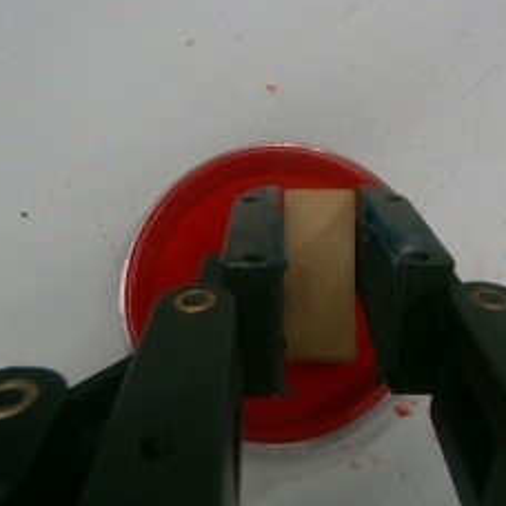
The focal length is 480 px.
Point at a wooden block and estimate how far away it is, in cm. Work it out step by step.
Location: (318, 209)
Endpoints: (320, 189), (320, 362)
Apparent size = 362 − 189 = 173 px
Real size ≈ 3.7 cm
Distance from the camera = focal length × real size ÷ apparent size = 480 × 3.7 ÷ 173 = 10.3 cm
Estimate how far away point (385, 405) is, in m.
0.127
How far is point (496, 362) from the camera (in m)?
0.064
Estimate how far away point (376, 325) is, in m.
0.093
